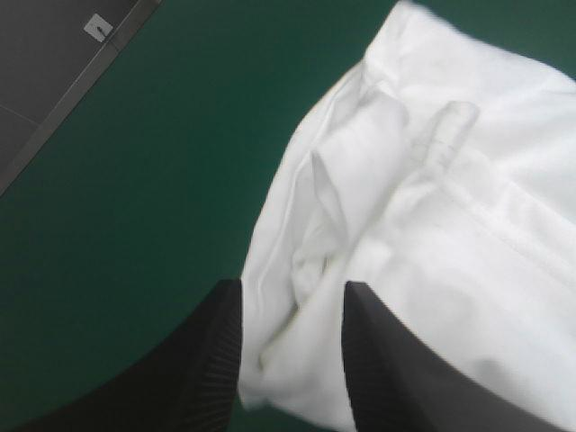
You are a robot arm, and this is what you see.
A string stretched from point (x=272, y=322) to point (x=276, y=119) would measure 153 mm.
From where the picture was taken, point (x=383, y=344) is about 86 mm away.
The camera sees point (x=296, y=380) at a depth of 253 mm.
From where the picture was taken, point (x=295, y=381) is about 253 mm away.
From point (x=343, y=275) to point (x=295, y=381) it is 65 mm.
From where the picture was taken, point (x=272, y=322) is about 278 mm away.
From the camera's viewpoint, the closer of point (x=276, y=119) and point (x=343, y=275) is point (x=343, y=275).
